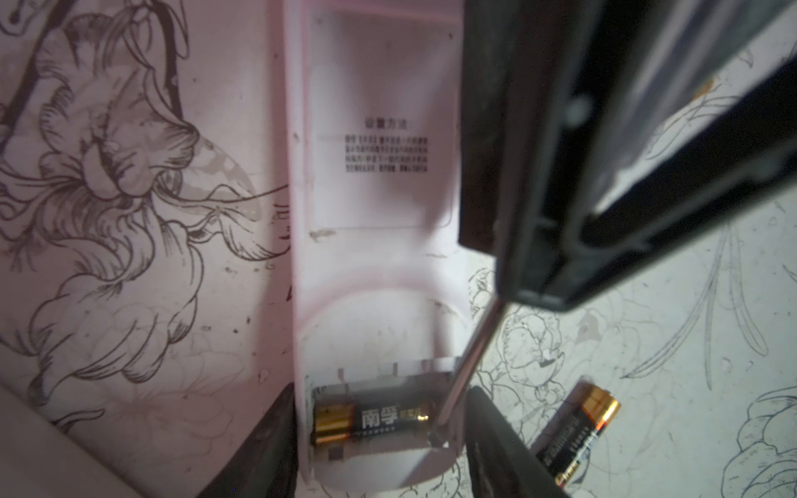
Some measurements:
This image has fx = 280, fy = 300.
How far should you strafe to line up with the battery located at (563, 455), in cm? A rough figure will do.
7 right
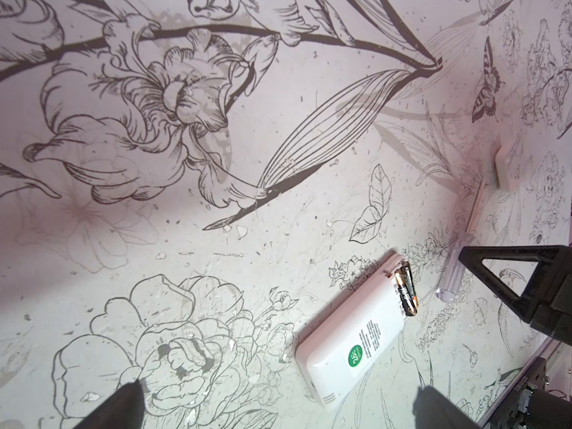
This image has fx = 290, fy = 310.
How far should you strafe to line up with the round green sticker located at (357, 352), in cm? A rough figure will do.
6 right
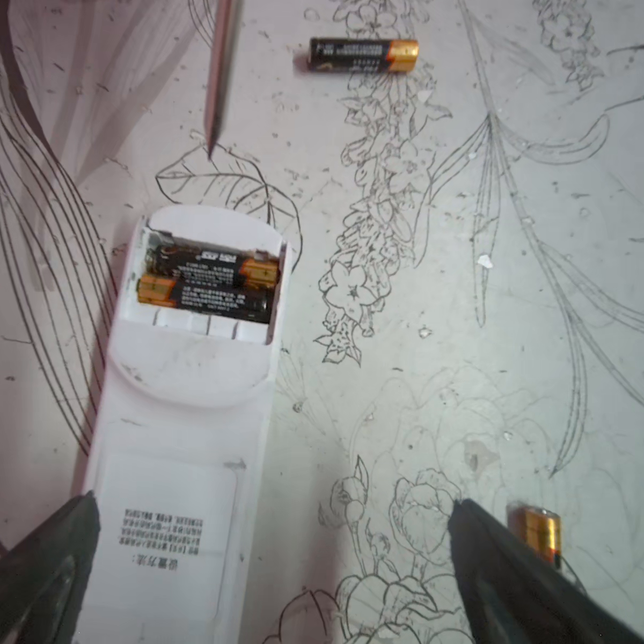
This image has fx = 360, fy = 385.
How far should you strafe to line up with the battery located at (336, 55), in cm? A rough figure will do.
3 right
